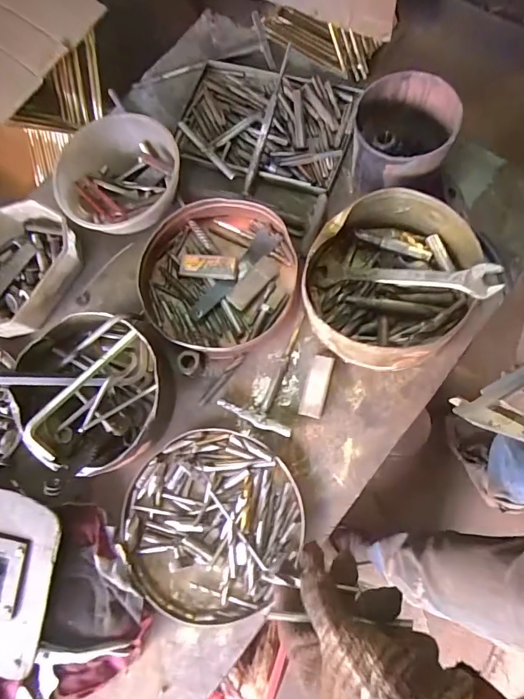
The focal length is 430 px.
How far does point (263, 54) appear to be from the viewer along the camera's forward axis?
0.623 metres

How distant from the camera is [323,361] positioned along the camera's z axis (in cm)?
51.6

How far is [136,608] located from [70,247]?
43.8cm

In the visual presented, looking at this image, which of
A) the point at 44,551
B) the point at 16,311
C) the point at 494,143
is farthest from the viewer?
the point at 494,143

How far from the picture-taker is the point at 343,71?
1400mm

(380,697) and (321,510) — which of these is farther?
(321,510)

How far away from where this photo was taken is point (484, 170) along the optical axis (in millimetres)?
565

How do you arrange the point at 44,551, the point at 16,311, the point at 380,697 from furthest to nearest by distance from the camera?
the point at 16,311 → the point at 44,551 → the point at 380,697

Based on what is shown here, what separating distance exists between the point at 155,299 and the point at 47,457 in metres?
0.227

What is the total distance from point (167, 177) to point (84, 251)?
152mm

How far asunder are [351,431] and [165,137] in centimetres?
44.7

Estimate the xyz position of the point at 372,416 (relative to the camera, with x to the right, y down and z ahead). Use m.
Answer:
(0.131, 0.080, 0.510)

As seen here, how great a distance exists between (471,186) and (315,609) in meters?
0.523

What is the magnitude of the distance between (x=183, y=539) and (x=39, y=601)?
0.160 metres

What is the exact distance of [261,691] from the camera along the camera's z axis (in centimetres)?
76.9

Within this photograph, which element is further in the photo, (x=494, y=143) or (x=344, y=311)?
(x=494, y=143)

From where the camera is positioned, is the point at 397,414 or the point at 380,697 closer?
the point at 380,697

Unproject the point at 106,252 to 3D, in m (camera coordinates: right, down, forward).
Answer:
(-0.217, -0.135, 0.597)

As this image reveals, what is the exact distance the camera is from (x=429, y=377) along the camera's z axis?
510mm

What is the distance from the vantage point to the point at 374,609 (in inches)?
14.51

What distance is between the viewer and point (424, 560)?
0.627 meters

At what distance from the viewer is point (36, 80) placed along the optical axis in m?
1.007

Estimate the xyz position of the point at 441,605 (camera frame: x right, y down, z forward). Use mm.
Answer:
(250, 356, 597)
